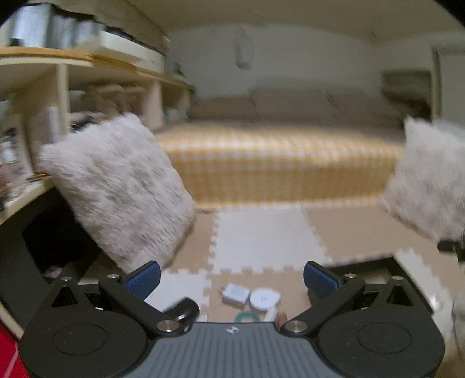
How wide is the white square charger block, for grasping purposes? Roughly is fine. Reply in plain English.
5 cm
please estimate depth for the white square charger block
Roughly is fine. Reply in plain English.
Looks like 39 cm.
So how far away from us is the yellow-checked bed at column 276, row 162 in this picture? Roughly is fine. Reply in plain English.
Its depth is about 63 cm.
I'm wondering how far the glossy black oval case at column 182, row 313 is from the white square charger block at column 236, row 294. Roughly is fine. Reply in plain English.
My estimate is 11 cm.
